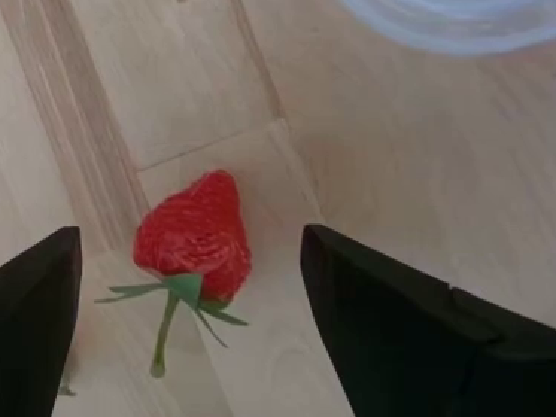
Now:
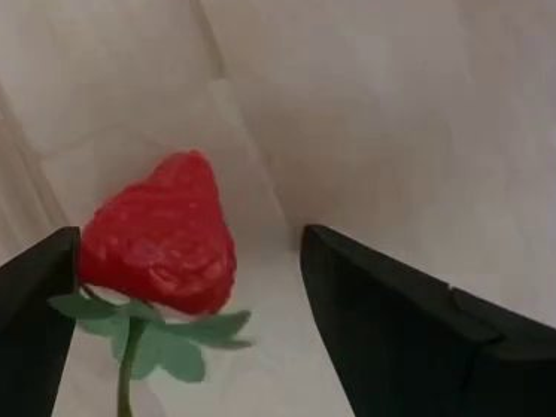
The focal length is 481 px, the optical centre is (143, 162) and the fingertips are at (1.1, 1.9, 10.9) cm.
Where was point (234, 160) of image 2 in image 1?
[287, 181]
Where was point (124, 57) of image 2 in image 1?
[205, 99]
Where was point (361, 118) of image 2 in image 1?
[395, 153]
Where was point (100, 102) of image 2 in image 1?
[185, 131]
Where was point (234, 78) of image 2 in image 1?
[290, 118]
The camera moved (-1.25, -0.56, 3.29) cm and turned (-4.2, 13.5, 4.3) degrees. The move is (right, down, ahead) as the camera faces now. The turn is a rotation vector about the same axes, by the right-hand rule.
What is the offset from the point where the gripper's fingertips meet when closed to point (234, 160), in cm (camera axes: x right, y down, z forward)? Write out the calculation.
In image 1: (287, 181)
Lens distortion: small
With the camera's turn undone = (287, 181) rotated by (4.2, -13.5, -4.3) degrees = (169, 139)
Shift in x = 169 - 234 = -65 px
Pixels from centre = 169 - 143 = 26 px
Depth = (focal length · move right - pixels from centre · move ahead) / shift = (481 · (-1.25) - 26 · 3.29) / (-65) = (-601.25 - 85.54) / (-65) = -686.79 / (-65) = 10.6 cm
Right of the camera = (x - centre x) · depth / focal length = (234 - 143) · 10.6 / 481 = 2.0 cm
Down from the camera = (y - centre y) · depth / focal length = (160 - 162) · 10.6 / 481 = 0.0 cm
Offset = (right, down, depth) - fingertips = (2.0, 0.0, 10.6) - (1.1, 1.9, 10.9) = (0.9, -1.9, -0.3) cm
Between the fingers? no
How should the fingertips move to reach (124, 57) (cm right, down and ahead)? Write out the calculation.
In image 1: (205, 99)
Lens distortion: small
With the camera's turn undone = (205, 99) rotated by (4.2, -13.5, -4.3) degrees = (85, 62)
Shift in x = 85 - 124 = -39 px
Pixels from centre = 85 - 143 = -58 px
Depth = (focal length · move right - pixels from centre · move ahead) / shift = (481 · (-1.25) - (-58) · 3.29) / (-39) = (-601.25 - (-190.82)) / (-39) = -410.43 / (-39) = 10.5 cm
Right of the camera = (x - centre x) · depth / focal length = (124 - 143) · 10.5 / 481 = -0.4 cm
Down from the camera = (y - centre y) · depth / focal length = (57 - 162) · 10.5 / 481 = -2.3 cm
Offset = (right, down, depth) - fingertips = (-0.4, -2.3, 10.5) - (1.1, 1.9, 10.9) = (-1.5, -4.2, -0.4) cm
Between the fingers? no
